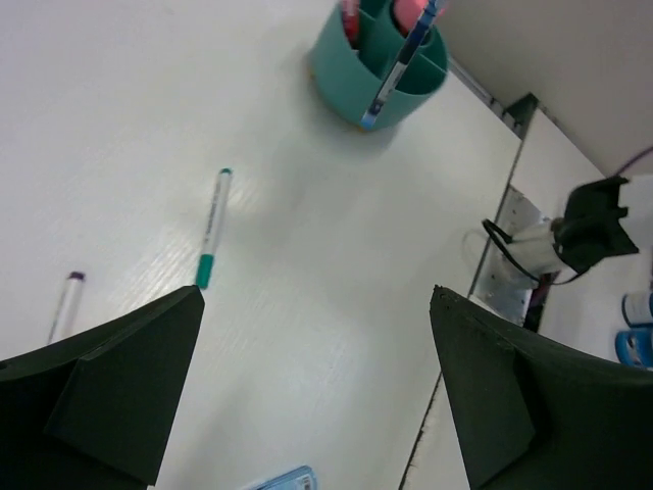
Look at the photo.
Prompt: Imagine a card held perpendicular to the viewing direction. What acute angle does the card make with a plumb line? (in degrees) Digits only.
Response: 59

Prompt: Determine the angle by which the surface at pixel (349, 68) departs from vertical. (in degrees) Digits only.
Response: 2

